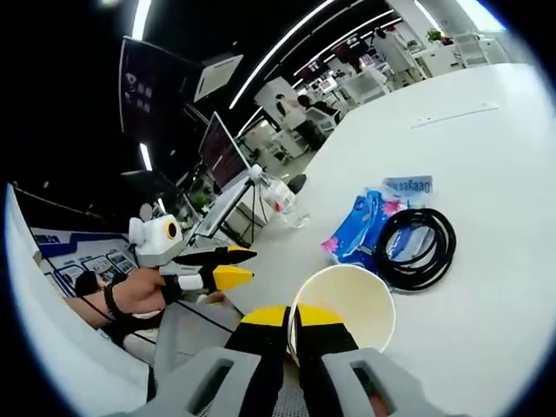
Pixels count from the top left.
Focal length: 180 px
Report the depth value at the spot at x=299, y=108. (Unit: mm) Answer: 2745 mm
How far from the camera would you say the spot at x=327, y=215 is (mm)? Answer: 397 mm
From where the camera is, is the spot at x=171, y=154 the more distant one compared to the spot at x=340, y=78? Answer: yep
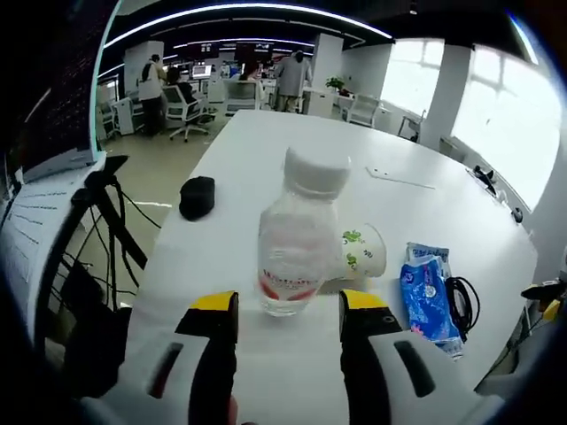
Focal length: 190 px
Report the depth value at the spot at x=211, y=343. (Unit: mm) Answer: 57 mm
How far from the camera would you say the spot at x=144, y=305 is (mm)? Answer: 154 mm
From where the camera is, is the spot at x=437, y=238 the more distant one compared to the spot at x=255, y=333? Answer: yep
